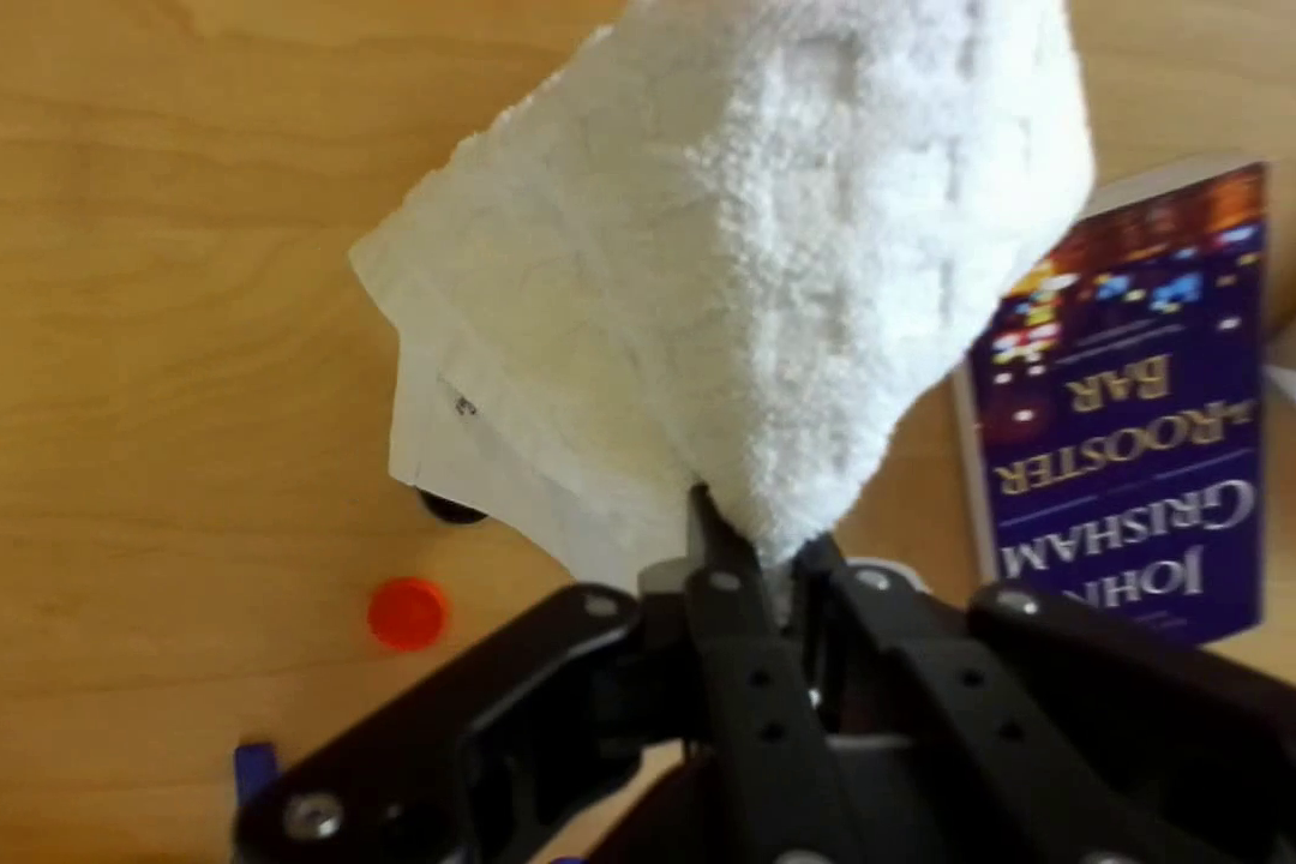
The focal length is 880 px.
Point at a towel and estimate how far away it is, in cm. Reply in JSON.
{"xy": [781, 241], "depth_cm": 13.5}
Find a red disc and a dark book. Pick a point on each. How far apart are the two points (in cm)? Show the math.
Red disc: pixel (408, 612), depth ≈ 36.7 cm
Dark book: pixel (1129, 421), depth ≈ 34.7 cm
Offset across the image ≈ 29.9 cm
Depth offset = 36.7 - 34.7 = 2.0 cm
Distance = √(offset across the image² + depth offset²) = √(29.9² + 2.0²) = 30.0 cm
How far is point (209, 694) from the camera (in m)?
0.374
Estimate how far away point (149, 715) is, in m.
0.376
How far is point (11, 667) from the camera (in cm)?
36.4
